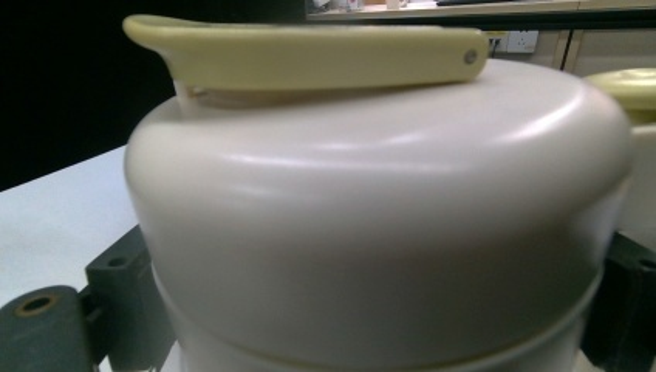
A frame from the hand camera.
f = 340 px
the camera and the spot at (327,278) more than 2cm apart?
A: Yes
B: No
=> A: Yes
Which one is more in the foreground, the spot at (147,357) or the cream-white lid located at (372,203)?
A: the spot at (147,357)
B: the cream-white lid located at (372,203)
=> B: the cream-white lid located at (372,203)
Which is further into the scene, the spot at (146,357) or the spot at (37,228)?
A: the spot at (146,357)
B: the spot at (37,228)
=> B: the spot at (37,228)
